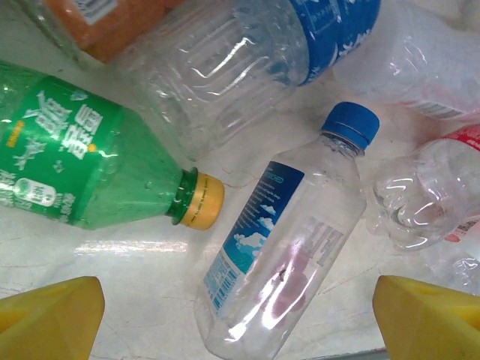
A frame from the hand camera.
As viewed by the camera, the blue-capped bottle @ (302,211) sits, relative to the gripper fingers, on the right.
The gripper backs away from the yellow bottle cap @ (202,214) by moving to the right.
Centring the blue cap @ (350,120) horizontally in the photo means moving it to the left.
